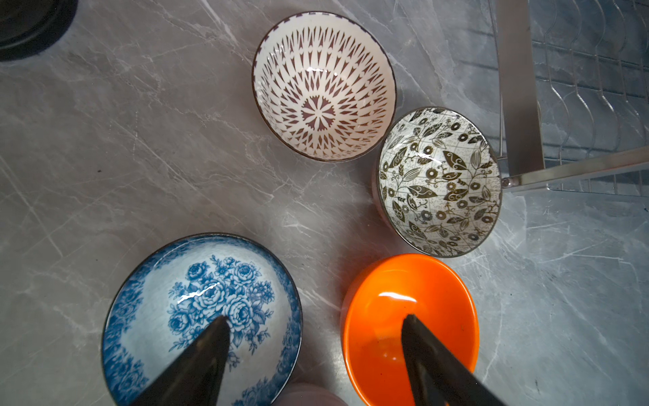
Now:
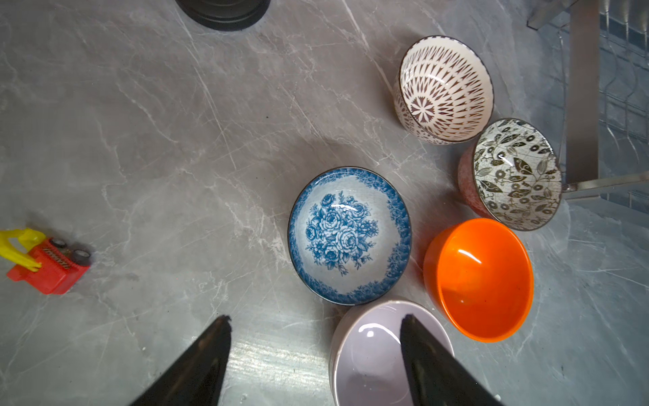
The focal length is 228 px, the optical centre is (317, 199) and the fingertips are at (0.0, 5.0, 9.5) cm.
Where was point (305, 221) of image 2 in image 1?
[164, 311]
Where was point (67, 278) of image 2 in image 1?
out of view
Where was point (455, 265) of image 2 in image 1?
[381, 312]
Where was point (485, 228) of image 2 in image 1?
[408, 264]
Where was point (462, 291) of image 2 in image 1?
[394, 341]
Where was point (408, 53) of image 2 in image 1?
[264, 47]
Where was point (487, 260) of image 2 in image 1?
[422, 300]
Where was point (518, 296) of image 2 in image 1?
[462, 338]
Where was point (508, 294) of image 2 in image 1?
[451, 337]
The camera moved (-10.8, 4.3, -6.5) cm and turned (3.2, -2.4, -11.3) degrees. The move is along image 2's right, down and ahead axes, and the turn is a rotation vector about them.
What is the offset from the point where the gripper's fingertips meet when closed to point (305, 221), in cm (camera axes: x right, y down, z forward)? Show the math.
In image 1: (164, 311)
Lens distortion: small
With the camera's turn undone = (164, 311) rotated by (-3.2, 2.4, 11.3) degrees = (154, 292)
Shift in x = 154 - 305 = -151 px
Pixels from centre = 154 - 317 = -163 px
Depth = (focal length * move right - pixels from centre * move ahead) / shift = (228 * (-10.8) - (-163) * (-6.5)) / (-151) = (-2462.4 - 1059.5) / (-151) = -3521.9 / (-151) = 23.3 cm
Right of the camera: about -1.3 cm
Down from the camera: about 2.1 cm
Offset = (right, down, depth) - fingertips = (-1.3, 2.1, 23.3) - (0.0, 5.0, 9.5) = (-1.3, -2.9, 13.8) cm
If I closed now, would that point be between the fingertips? no
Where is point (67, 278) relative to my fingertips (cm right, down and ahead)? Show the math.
In image 1: out of view, so can't triangulate
Estimated depth: about 19.7 cm
Right of the camera: about -21.7 cm
Down from the camera: about 6.4 cm
Offset = (right, down, depth) - fingertips = (-21.7, 6.4, 19.7) - (0.0, 5.0, 9.5) = (-21.7, 1.4, 10.2) cm
If I closed now, would that point be between the fingertips? no
